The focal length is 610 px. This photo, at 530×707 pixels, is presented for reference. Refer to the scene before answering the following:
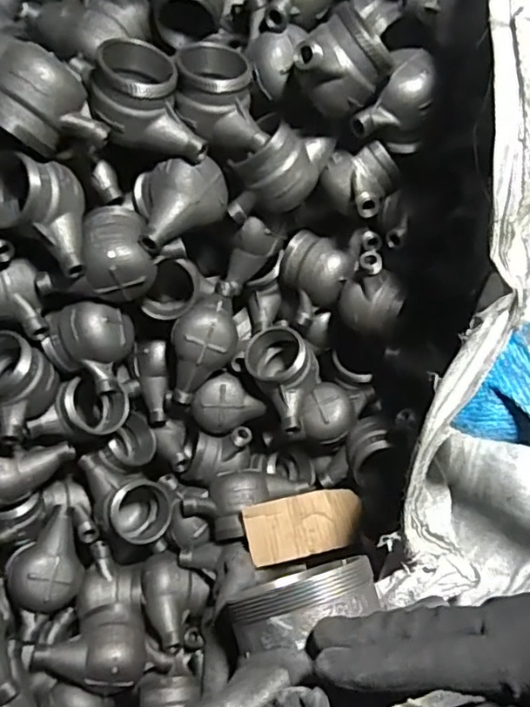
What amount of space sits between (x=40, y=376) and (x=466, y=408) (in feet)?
1.538

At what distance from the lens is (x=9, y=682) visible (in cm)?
65.5

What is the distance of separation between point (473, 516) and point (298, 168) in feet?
1.349

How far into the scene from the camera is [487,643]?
226 mm

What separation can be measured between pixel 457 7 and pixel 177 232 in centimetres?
35.4

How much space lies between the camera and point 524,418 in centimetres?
45.7

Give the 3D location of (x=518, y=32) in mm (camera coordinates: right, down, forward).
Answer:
(203, -254, 499)

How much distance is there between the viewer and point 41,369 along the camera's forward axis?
0.702 m

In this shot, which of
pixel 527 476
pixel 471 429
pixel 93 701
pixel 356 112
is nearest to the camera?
pixel 471 429

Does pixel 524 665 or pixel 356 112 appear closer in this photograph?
pixel 524 665

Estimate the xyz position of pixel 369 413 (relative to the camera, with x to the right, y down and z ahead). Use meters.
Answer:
(0.146, 0.085, 0.829)

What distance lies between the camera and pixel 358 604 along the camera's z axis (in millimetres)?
279

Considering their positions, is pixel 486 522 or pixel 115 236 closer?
pixel 486 522

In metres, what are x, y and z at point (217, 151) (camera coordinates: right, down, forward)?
(-0.051, -0.218, 0.689)

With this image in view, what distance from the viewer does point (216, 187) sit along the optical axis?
0.691 meters

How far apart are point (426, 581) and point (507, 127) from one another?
37.1cm

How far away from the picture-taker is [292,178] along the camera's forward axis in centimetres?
67.8

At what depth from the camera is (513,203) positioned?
0.497m

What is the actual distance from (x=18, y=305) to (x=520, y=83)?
53.7 cm

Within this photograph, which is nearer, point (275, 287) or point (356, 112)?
point (356, 112)

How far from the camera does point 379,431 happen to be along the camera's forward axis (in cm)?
76.3

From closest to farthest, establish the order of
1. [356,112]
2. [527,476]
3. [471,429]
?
1. [471,429]
2. [527,476]
3. [356,112]

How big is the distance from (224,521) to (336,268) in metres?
0.348
